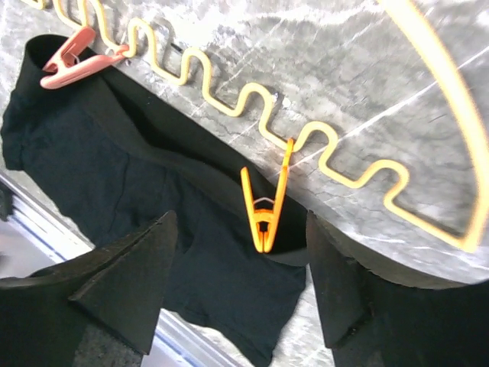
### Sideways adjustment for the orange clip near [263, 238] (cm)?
1.5cm right

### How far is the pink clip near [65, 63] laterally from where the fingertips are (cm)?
13.9cm left

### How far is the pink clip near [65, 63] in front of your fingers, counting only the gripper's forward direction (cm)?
13.6cm

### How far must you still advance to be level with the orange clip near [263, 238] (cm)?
2.0cm

